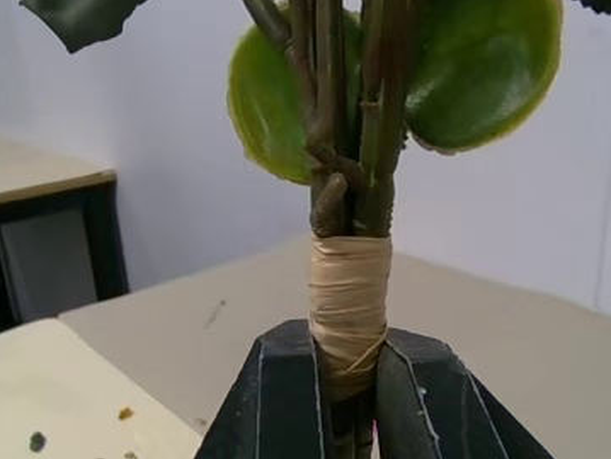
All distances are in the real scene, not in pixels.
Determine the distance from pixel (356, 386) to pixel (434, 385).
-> 1.6 centimeters
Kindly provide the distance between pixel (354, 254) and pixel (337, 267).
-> 0.3 centimeters
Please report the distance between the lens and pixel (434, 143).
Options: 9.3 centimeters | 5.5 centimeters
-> 9.3 centimeters
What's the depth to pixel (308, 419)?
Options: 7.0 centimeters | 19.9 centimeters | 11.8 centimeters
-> 7.0 centimeters
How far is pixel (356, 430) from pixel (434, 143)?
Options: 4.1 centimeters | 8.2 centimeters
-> 4.1 centimeters
